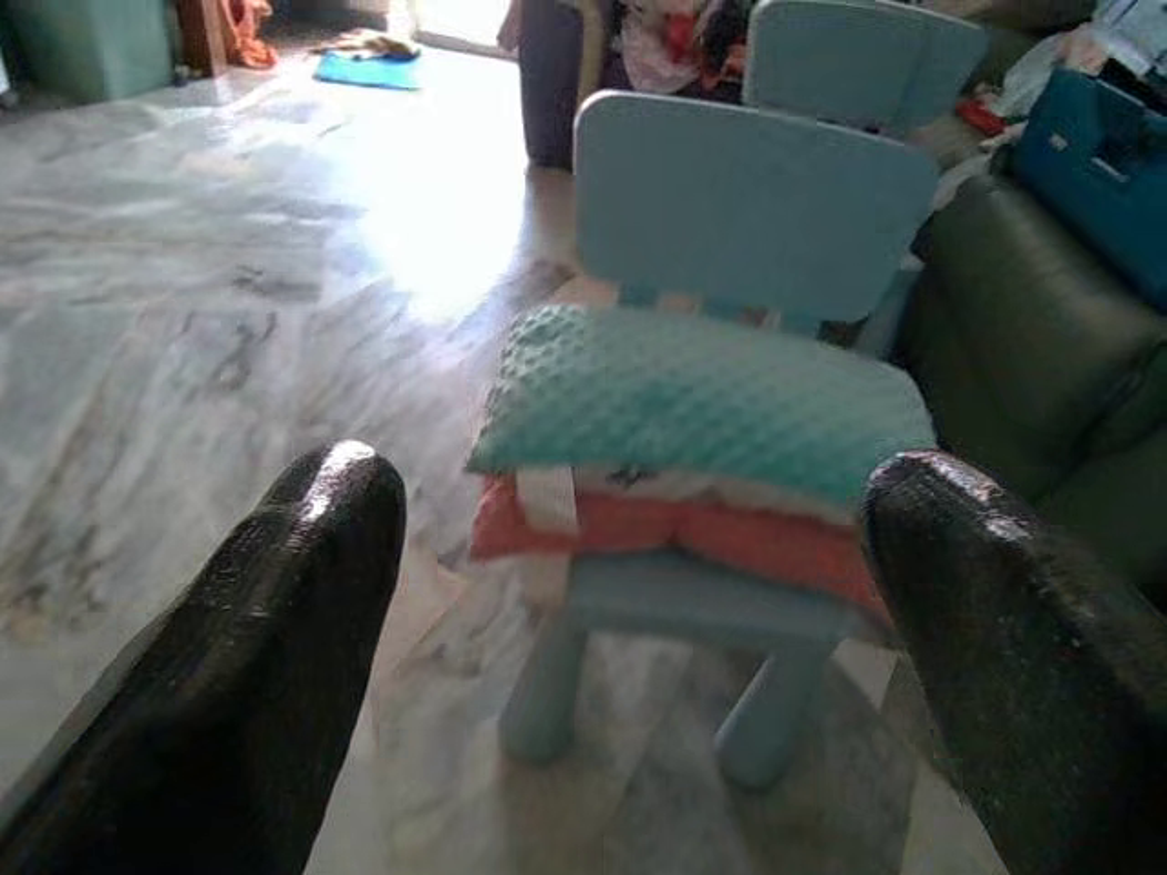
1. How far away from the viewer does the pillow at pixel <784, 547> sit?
About 28.5 inches.
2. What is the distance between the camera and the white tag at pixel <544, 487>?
About 26.0 inches.
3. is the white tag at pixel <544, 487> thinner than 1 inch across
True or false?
False.
